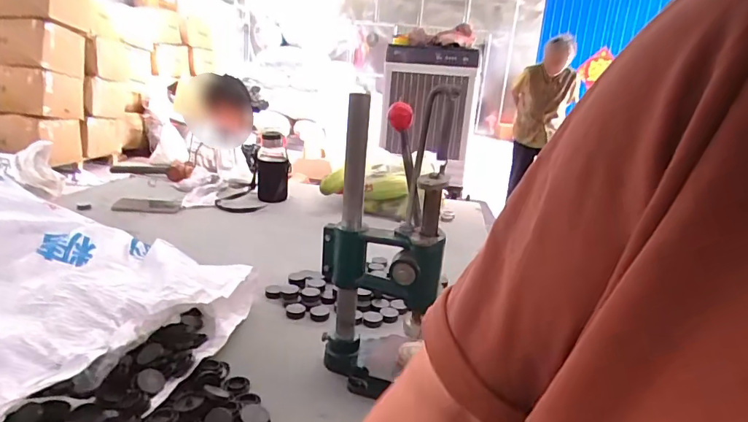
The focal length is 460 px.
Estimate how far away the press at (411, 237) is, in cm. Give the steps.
Endpoints: (368, 94), (340, 374)
Actual size ≈ 37.9 cm
Size in pixels = √((368 - 340)² + (374 - 94)²) = 281 px
Depth = focal length × actual size / size in pixels = 460 × 37.9 / 281 = 62.0 cm
